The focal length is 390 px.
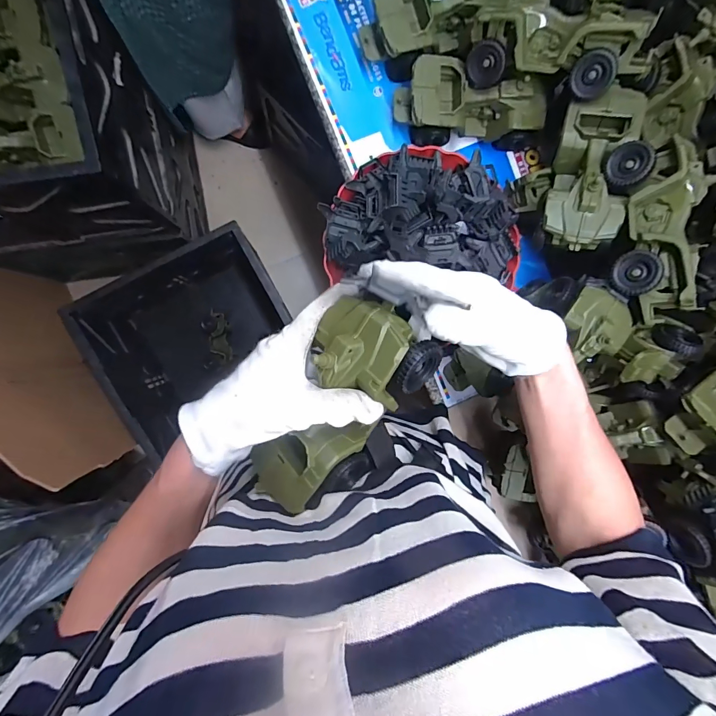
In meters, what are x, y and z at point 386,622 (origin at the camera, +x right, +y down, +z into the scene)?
(0.014, 0.126, 0.185)

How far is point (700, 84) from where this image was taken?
1.359 feet

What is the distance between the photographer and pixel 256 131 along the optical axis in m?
1.111

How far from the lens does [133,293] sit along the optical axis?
3.327ft

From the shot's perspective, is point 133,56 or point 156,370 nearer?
point 133,56

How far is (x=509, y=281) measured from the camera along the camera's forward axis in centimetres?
50.6

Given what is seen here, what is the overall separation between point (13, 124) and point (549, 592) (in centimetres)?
81.7

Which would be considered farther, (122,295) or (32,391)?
(122,295)

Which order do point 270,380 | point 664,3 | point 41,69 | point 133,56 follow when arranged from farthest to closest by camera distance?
point 133,56, point 41,69, point 664,3, point 270,380

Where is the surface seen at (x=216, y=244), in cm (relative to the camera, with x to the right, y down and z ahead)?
(-39.5, -31.9, 109.1)

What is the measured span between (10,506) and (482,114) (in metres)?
1.073

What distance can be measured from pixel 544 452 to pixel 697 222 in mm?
329

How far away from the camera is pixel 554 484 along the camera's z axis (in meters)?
0.343

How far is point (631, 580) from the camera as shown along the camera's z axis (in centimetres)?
27.0

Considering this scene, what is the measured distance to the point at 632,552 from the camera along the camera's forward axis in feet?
0.994

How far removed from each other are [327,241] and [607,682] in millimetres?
441

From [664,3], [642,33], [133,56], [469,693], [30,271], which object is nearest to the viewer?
[469,693]

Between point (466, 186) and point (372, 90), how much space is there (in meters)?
0.188

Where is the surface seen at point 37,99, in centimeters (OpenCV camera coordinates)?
(-43.5, -35.1, 52.8)

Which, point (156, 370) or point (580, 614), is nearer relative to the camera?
point (580, 614)

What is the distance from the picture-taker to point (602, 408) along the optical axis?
512 millimetres

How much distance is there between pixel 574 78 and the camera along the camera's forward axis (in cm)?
41.4

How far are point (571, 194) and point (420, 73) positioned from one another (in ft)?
0.736
